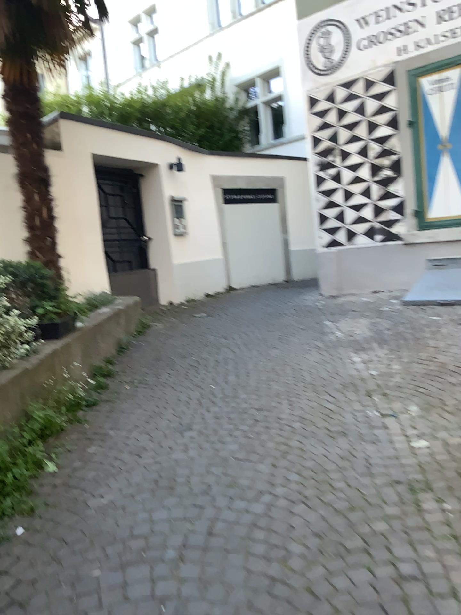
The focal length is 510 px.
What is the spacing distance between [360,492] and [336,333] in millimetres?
2866

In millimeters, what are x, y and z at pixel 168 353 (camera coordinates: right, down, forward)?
(-578, 493, 4832)

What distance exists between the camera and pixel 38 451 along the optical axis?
2.62m

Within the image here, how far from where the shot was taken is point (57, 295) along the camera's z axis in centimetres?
395

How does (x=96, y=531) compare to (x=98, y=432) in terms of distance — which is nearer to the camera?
(x=96, y=531)

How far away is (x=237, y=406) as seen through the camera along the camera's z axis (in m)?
3.29

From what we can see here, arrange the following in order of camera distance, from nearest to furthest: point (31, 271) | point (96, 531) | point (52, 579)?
point (52, 579), point (96, 531), point (31, 271)

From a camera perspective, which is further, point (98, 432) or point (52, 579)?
point (98, 432)

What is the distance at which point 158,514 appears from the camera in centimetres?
213

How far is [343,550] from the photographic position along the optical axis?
72.8 inches

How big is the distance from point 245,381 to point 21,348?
1.55 metres

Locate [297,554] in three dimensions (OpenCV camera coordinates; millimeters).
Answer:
(244, 909, 1836)

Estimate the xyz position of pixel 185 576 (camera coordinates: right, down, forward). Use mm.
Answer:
(-152, 940, 1750)

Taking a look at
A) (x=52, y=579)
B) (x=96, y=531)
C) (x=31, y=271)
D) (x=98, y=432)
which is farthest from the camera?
(x=31, y=271)

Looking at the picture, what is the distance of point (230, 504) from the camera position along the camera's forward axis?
2.17 meters

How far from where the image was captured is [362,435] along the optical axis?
2.77 m

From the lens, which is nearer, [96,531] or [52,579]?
[52,579]

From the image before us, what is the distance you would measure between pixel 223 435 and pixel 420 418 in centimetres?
112

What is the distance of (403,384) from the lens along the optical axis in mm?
3475

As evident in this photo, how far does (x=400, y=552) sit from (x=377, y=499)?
34cm

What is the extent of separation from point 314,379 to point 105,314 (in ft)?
7.14

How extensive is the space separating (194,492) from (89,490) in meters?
0.50

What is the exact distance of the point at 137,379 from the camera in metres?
4.02
